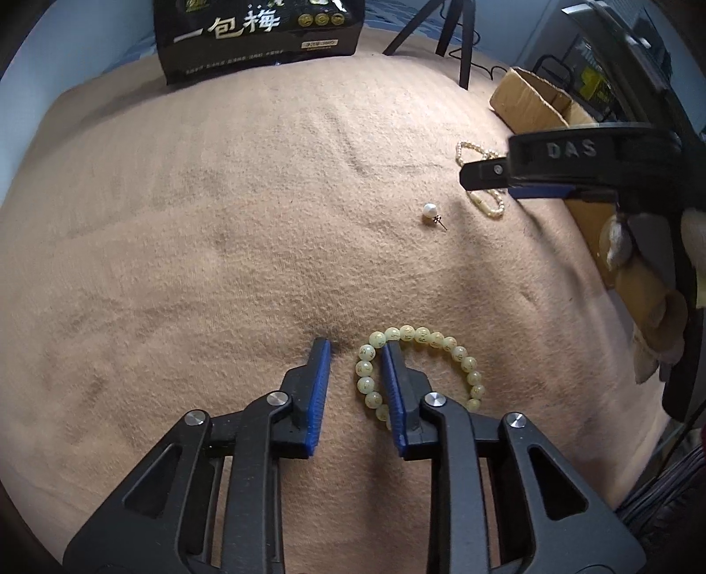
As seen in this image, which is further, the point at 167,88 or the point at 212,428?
the point at 167,88

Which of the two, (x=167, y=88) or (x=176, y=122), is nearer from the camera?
(x=176, y=122)

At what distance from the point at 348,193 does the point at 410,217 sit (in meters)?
0.039

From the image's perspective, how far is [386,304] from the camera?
0.433 ft

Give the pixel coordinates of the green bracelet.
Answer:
[419, 367]

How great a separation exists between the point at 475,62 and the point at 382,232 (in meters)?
0.488

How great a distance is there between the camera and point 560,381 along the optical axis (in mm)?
129

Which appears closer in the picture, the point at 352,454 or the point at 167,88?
the point at 352,454

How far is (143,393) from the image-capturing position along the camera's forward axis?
0.304 feet

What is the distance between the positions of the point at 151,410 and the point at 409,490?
128mm

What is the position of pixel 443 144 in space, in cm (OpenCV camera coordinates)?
(7.5, -11.0, 19.7)

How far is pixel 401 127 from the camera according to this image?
0.645 feet

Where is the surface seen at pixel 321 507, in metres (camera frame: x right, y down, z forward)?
(-0.014, 0.102, 0.088)

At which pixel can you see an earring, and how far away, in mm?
(429,211), 153 mm

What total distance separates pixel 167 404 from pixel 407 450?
106mm

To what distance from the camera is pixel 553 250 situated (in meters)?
0.171

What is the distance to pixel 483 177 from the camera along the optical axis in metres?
0.140

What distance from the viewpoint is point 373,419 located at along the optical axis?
0.109 m

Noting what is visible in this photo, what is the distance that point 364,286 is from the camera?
0.134m
